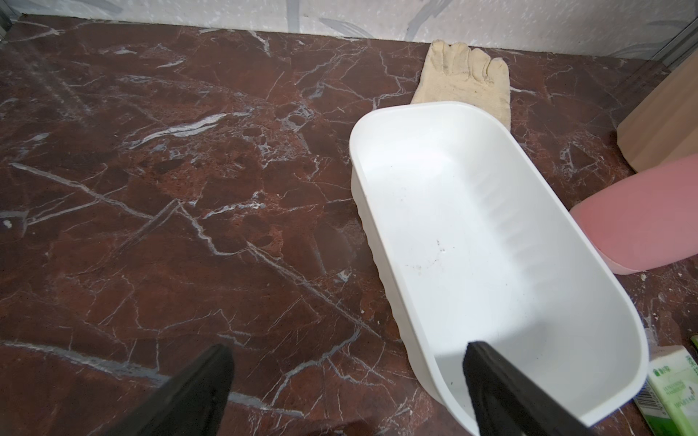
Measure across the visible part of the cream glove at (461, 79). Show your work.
Physical size ≈ 13.8 cm
Edges: (422, 69), (510, 93)
Apparent size = √((510 - 422)² + (93 - 69)²) = 91 px
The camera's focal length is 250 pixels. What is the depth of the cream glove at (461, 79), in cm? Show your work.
Depth = focal length · physical size / apparent size = 250 · 13.8 / 91 = 37.9 cm
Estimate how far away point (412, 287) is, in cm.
22.0
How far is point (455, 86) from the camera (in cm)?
36.5
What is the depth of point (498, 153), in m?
0.252
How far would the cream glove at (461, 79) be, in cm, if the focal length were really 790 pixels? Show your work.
Depth = focal length · physical size / apparent size = 790 · 13.8 / 91 = 119.8 cm
